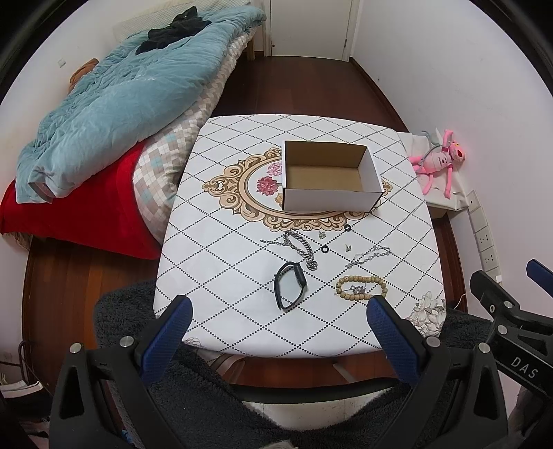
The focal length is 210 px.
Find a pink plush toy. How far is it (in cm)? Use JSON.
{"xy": [432, 162], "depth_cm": 71.9}
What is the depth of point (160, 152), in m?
0.427
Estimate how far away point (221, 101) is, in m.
1.254
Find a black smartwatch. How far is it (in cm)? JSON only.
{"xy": [298, 271], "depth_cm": 32.6}
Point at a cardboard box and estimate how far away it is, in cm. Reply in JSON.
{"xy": [323, 175], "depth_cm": 42.4}
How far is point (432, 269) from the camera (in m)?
0.341
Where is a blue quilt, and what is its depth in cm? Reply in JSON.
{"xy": [131, 94], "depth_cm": 34.5}
